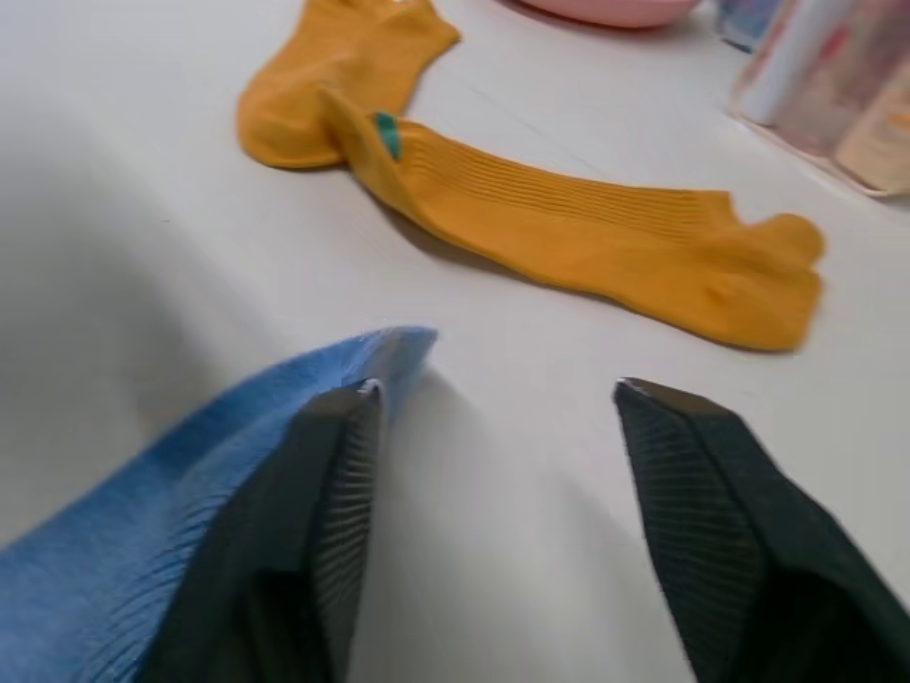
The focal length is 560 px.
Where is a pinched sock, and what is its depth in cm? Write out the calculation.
Pixel: (671, 255)
Edges: (338, 141), (816, 298)
Apparent size = sqrt((816 - 338)^2 + (298 - 141)^2) = 503 px
Actual size ≈ 19.9 cm
Depth = focal length * actual size / apparent size = 560 * 19.9 / 503 = 22.2 cm
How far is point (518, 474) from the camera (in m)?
0.144
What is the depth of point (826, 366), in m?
0.196
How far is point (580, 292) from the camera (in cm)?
20.1
